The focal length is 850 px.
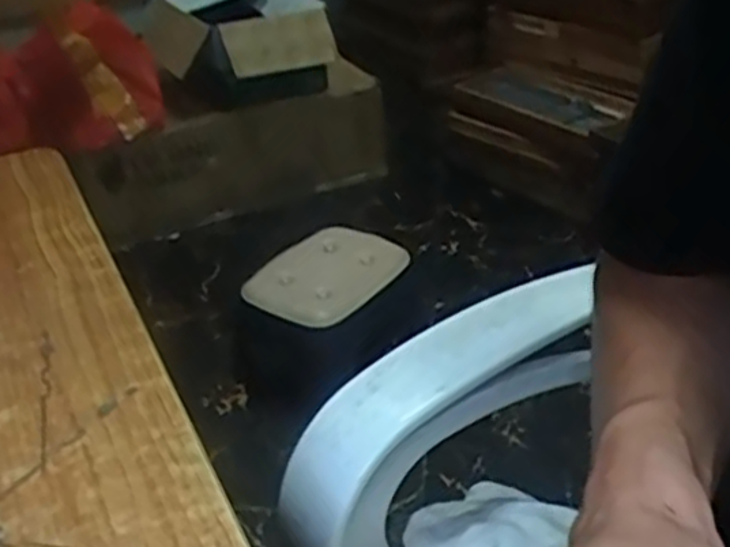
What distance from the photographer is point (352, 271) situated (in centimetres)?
151.6

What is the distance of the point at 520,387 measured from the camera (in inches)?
21.99

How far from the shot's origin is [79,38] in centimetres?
192.1

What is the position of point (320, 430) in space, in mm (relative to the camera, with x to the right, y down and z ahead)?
(-26, 91, 491)

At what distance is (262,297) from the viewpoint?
1439 millimetres

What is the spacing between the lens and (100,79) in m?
1.902

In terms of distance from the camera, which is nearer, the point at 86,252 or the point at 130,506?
the point at 130,506

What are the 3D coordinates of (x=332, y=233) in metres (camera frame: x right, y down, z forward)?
(-0.062, -0.078, 1.654)

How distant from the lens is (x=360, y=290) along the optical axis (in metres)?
1.480

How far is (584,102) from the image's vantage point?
6.680ft

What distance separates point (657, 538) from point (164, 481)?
182 millimetres

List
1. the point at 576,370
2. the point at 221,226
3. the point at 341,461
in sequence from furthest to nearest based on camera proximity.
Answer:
the point at 221,226
the point at 576,370
the point at 341,461

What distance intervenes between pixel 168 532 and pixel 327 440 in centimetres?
18.2

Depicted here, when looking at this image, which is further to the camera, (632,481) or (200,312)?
(200,312)

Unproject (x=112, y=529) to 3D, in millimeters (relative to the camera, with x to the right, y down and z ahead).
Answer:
(-93, 95, 312)

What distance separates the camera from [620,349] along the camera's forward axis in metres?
0.371

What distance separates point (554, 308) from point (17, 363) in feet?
1.075

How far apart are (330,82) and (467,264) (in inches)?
22.39

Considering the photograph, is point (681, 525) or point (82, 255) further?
point (82, 255)

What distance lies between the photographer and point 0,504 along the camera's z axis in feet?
1.066

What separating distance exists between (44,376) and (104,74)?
1.755 metres

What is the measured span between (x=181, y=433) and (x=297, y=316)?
106.7 centimetres

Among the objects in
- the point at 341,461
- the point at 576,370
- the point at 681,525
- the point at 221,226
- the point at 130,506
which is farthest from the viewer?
the point at 221,226
